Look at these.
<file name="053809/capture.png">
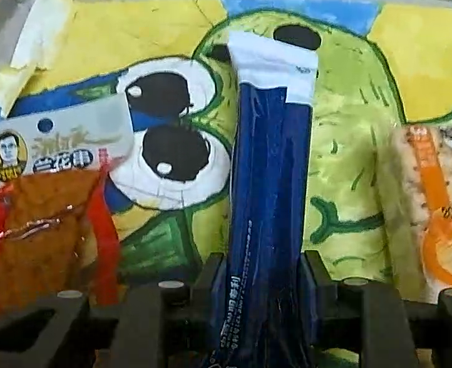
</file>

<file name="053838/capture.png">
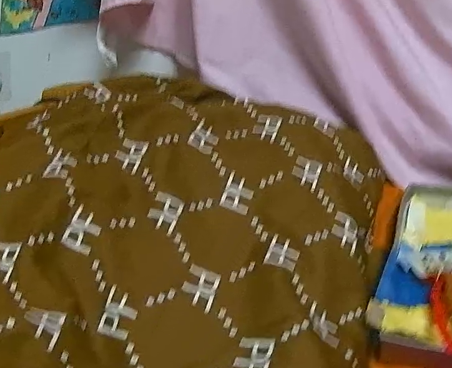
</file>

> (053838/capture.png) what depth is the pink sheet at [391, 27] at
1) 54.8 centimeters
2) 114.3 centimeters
1
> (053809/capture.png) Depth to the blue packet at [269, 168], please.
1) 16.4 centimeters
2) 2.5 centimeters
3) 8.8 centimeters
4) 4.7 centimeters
1
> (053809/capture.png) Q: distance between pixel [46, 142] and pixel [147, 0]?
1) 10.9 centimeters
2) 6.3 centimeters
1
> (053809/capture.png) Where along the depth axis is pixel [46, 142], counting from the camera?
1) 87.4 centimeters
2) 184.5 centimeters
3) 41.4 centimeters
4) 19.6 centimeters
4
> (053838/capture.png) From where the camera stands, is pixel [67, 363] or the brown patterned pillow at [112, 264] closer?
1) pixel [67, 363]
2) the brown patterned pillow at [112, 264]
1
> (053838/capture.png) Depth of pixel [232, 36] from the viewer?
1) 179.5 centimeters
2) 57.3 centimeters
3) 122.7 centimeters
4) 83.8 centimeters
2
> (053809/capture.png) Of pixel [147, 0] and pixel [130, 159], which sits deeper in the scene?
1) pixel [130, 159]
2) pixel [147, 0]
2
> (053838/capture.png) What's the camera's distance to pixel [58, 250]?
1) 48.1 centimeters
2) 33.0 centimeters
2
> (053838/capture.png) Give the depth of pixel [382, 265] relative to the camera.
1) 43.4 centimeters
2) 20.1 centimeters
1
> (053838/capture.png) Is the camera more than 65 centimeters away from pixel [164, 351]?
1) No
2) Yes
1
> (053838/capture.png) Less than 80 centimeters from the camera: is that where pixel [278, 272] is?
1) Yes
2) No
1
